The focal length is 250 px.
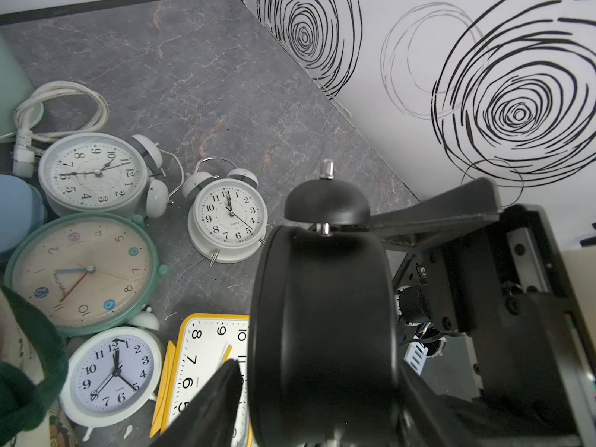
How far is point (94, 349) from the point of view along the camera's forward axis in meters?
0.280

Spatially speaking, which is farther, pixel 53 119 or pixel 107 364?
pixel 53 119

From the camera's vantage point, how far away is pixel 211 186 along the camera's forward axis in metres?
0.369

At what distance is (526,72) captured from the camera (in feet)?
1.323

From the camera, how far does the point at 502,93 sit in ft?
1.438

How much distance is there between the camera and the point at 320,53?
62.7 cm

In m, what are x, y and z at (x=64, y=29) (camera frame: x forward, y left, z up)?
(0.429, 0.369, 0.289)

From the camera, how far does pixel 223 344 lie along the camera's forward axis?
32.4 cm

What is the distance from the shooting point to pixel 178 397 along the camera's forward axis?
0.290 metres

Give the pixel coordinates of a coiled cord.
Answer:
[61,111]

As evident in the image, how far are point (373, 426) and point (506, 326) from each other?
87 mm

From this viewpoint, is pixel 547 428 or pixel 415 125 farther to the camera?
pixel 415 125

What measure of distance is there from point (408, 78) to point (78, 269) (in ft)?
2.079

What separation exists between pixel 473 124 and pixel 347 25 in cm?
34.0

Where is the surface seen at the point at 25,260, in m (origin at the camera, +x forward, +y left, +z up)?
(0.272, 0.273, -0.035)

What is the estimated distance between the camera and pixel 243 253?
380mm

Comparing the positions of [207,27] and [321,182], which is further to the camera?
[207,27]

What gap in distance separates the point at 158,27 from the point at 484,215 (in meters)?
0.628
